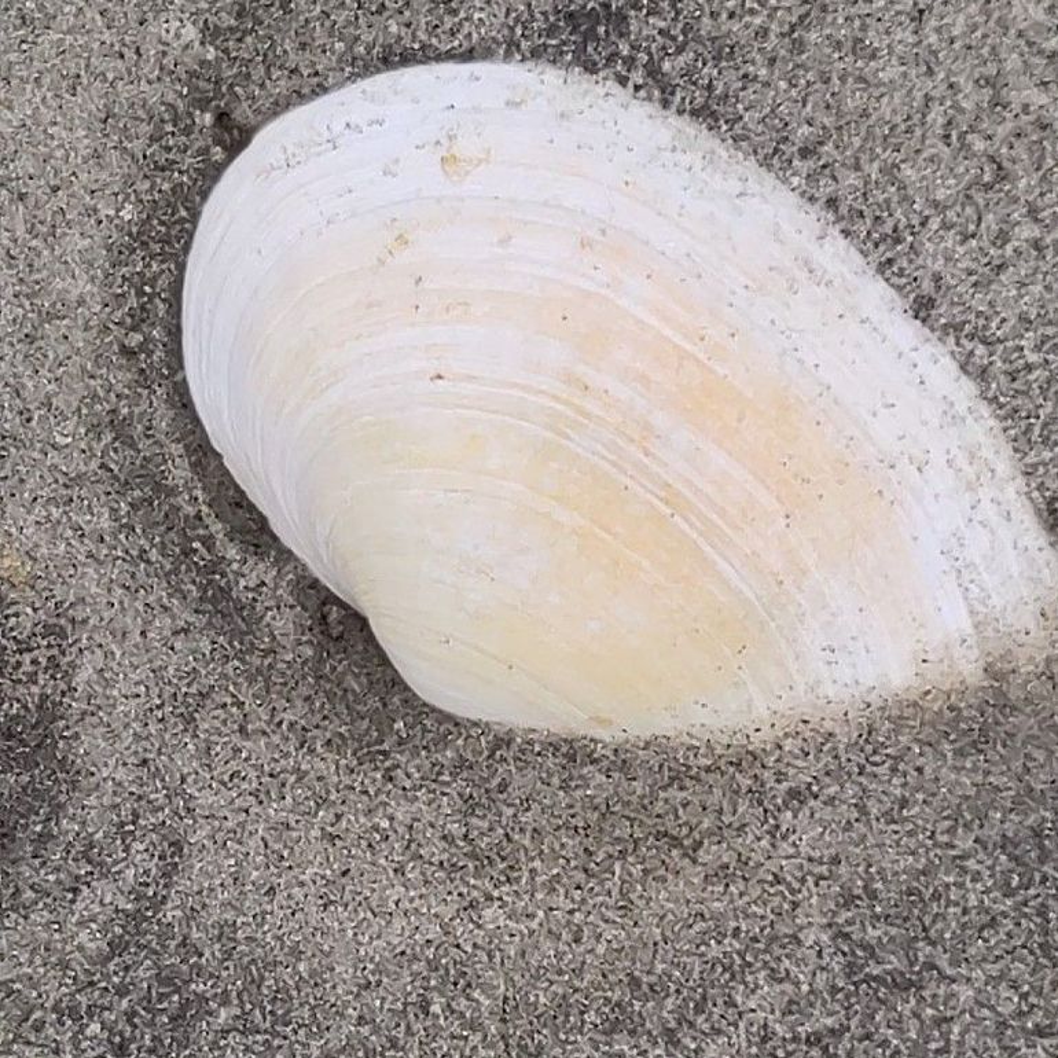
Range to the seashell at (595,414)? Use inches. I'd say 5.7in.
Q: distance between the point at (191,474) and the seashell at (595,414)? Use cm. Best guess: 3.7cm.
